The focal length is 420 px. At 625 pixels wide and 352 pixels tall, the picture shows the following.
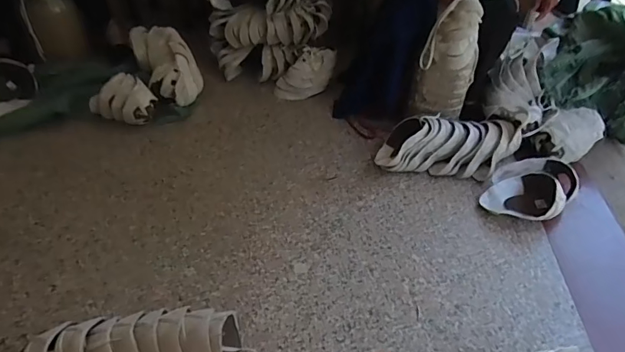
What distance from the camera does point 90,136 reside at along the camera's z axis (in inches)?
54.78

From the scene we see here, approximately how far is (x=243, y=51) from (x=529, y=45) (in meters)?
1.091

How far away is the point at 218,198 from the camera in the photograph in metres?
1.172

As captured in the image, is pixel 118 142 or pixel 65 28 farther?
pixel 65 28

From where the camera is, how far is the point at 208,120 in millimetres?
1493

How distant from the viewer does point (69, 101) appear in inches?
58.71

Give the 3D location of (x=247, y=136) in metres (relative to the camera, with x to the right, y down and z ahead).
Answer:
(-0.216, -0.131, 1.406)

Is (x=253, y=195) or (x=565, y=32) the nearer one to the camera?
(x=253, y=195)

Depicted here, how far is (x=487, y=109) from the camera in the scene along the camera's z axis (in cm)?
146.9

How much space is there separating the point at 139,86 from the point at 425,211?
101.0cm

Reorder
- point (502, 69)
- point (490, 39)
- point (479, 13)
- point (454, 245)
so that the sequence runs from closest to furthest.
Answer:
point (454, 245)
point (479, 13)
point (490, 39)
point (502, 69)

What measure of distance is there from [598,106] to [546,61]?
0.243 m

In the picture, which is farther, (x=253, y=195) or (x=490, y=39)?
(x=490, y=39)

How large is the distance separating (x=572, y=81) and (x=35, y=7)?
1.965m

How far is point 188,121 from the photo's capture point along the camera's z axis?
149.2 centimetres

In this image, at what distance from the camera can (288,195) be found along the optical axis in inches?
46.96

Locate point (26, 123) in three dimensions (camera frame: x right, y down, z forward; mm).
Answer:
(-952, -174, 1403)

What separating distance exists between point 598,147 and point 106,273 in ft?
5.249

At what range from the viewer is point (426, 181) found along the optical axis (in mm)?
1276

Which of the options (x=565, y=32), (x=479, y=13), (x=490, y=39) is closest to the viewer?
(x=479, y=13)

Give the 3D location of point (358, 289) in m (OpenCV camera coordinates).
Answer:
(0.106, 0.258, 0.961)

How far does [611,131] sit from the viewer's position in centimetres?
154.2

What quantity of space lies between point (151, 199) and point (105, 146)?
0.341m
